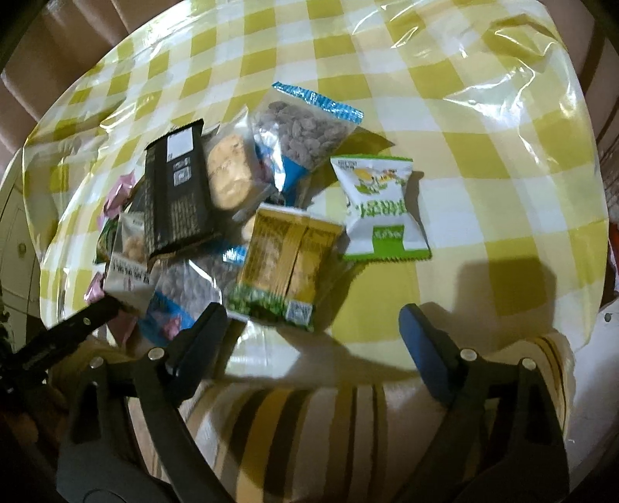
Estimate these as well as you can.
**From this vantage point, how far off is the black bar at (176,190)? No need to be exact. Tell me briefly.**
0.15 m or so.

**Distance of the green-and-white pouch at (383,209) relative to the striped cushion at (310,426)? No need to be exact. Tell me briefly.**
About 0.12 m.

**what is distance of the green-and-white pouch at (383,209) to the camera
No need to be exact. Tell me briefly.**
0.13 m.

